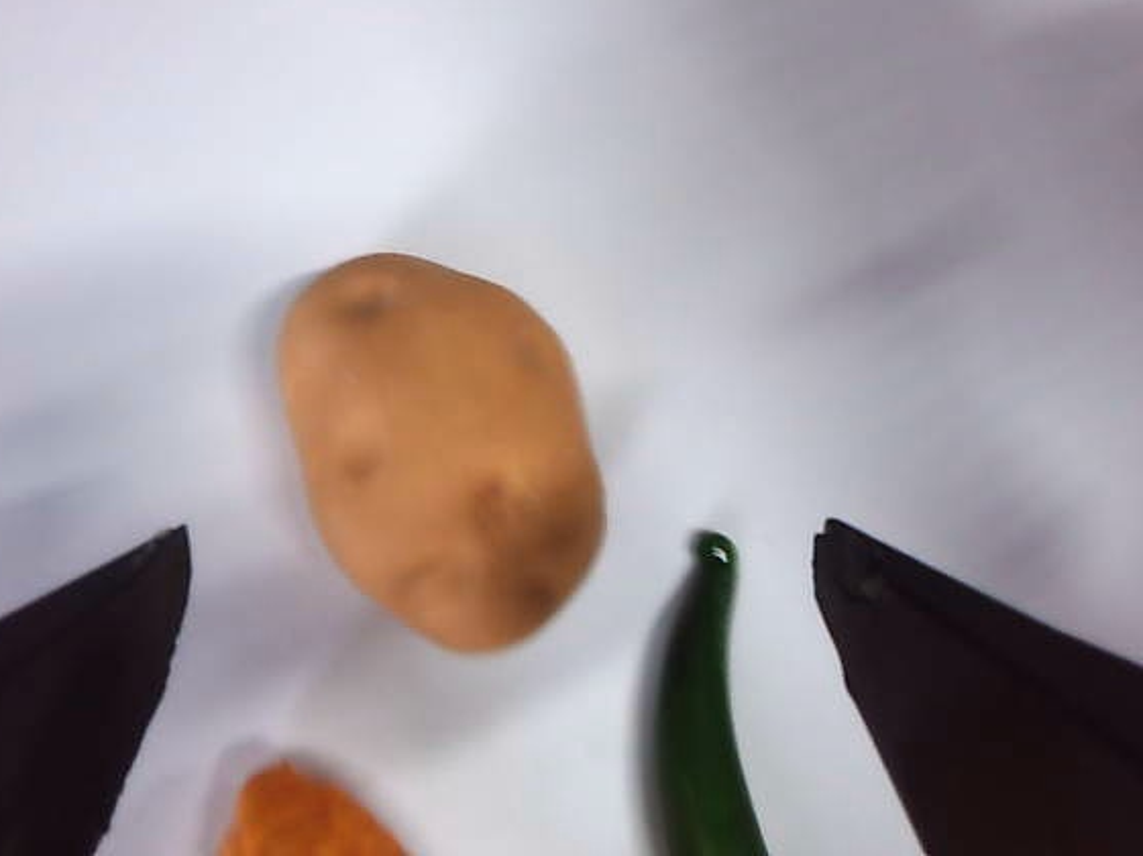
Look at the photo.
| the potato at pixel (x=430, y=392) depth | 19 centimeters |
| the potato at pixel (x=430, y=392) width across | 6 centimeters |
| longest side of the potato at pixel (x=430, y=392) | 9 centimeters |
